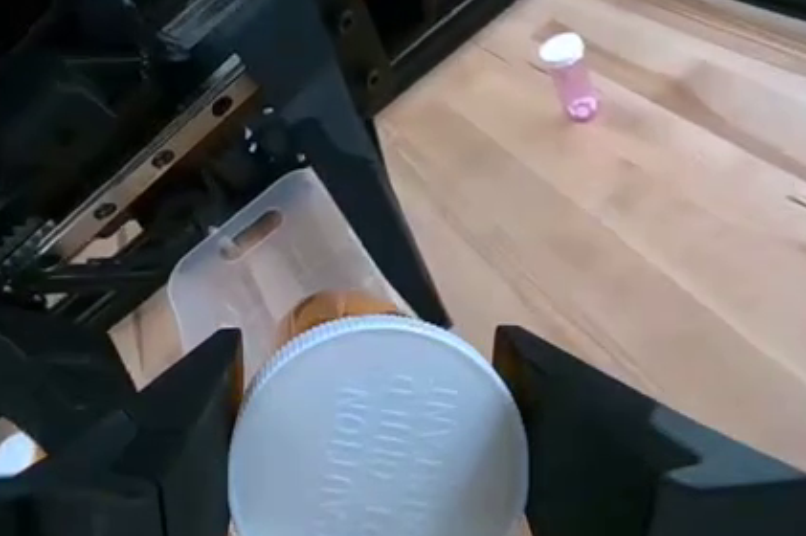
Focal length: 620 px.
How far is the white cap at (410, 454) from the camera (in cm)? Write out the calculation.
Actual span ≈ 4.3 cm
Edge pixels: (230, 454), (527, 454)
Span in pixels = 527 - 230 = 297 px
Depth = focal length · actual span / span in pixels = 620 · 4.3 / 297 = 9.0 cm
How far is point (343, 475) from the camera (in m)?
0.089
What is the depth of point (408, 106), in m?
0.567
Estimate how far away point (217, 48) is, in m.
0.160
